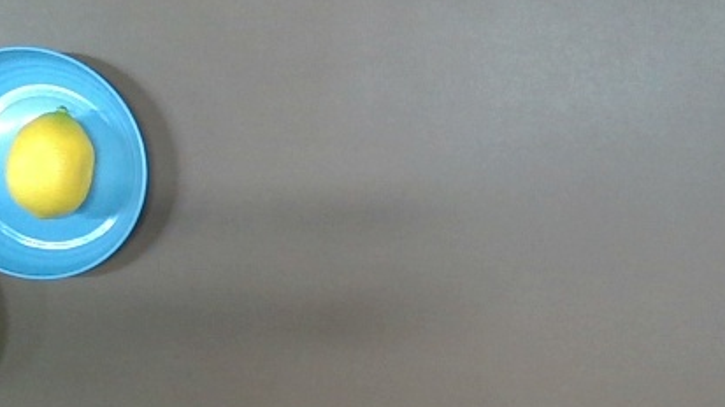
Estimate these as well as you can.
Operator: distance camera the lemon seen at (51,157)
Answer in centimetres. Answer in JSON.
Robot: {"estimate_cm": 53.5}
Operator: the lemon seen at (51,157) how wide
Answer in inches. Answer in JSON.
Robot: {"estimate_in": 2.8}
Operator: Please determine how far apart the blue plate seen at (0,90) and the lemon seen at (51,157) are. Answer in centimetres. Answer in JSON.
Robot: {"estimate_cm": 10.0}
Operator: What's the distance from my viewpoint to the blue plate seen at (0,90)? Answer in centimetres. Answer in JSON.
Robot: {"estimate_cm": 57.5}
